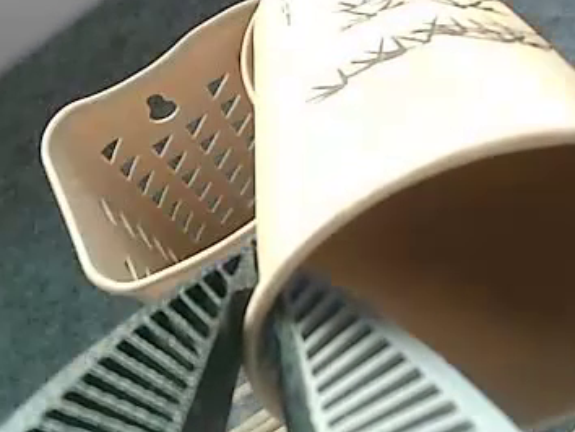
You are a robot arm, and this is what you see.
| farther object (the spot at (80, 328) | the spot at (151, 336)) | spot at (80, 328) |
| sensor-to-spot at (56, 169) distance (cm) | 24.5 |
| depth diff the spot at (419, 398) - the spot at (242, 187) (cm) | -25.0 |
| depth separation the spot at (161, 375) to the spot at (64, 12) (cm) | 36.6 |
